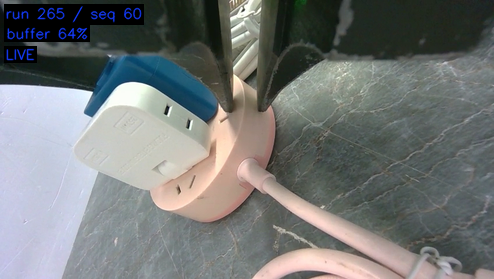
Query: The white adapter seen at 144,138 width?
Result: 0.056 meters
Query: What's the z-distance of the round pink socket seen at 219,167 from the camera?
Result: The depth is 0.133 meters.
